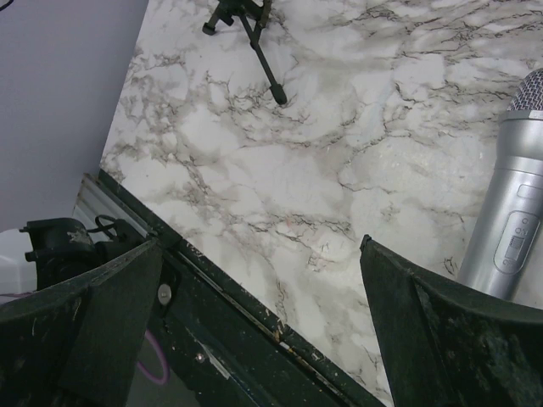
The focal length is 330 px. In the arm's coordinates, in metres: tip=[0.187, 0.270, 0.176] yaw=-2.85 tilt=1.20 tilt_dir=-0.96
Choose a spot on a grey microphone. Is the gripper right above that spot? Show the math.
Grey microphone: pixel (512, 211)
Spot straight below the gripper: (391, 260)
Gap right in the image ≈ 0.088 m
Gap up in the image ≈ 0.023 m
Image right, in the arm's axes = (cos(yaw), sin(yaw)) = (cos(-2.85), sin(-2.85)) = (-0.958, -0.287)
Image up, in the arm's axes = (-sin(yaw), cos(yaw)) = (0.287, -0.958)
Move = gap right * image right + gap up * image up = 0.088 * (-0.958, -0.287) + 0.023 * (0.287, -0.958) = (-0.078, -0.047) m
Target = tip + move = (0.187, 0.270) + (-0.078, -0.047) = (0.109, 0.223) m
Distance to move = sqrt((-0.078)^2 + (-0.047)^2) = 0.091 m
Lined up (within 0.02 m)? 0.091 >= 0.02, so no
